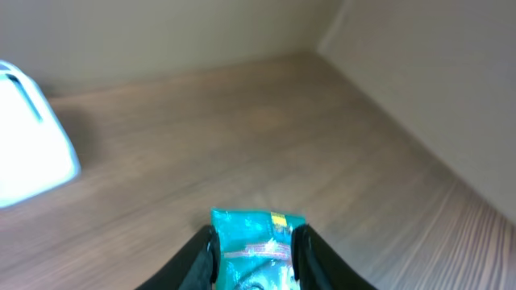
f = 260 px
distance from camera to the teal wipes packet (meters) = 0.327
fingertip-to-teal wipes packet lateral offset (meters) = 0.007 left
